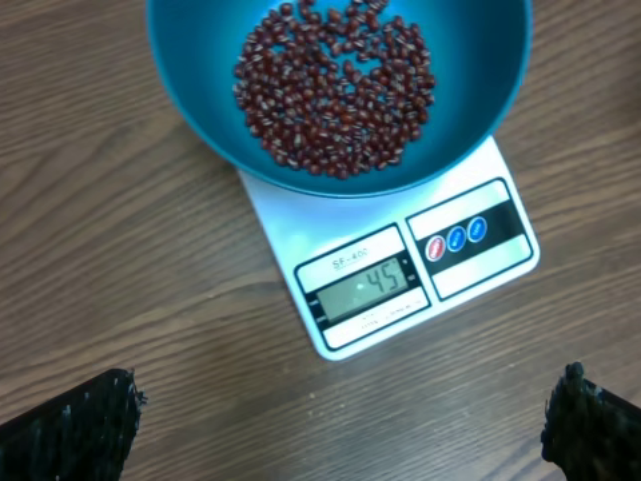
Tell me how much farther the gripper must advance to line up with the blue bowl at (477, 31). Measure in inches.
7.2 inches

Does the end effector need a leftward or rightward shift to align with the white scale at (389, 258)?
right

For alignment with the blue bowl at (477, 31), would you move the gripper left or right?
right

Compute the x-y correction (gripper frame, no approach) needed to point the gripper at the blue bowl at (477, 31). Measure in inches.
2.7 inches to the right, 2.8 inches up

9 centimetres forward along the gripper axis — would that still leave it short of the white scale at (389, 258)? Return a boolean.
true

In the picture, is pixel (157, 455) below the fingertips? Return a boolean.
true

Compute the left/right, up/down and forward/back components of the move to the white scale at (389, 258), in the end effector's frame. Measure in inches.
0.9 inches to the right, 2.0 inches down, 6.3 inches forward

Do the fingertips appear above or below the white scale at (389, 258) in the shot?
below

